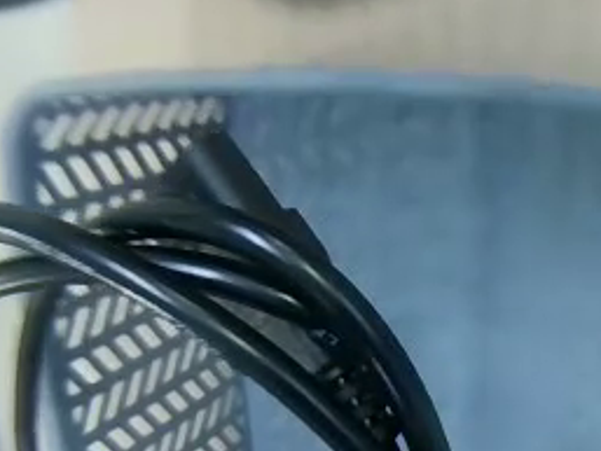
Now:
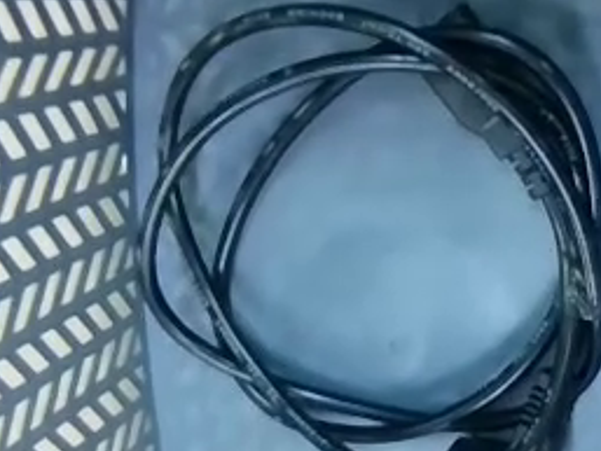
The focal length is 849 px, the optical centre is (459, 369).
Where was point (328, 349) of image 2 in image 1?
hidden
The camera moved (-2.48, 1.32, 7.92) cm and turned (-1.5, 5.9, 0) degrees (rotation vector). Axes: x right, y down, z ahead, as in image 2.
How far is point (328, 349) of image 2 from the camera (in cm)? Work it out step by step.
Match in image 1: hidden, so can't triangulate
Depth by eye ≈ 29.9 cm
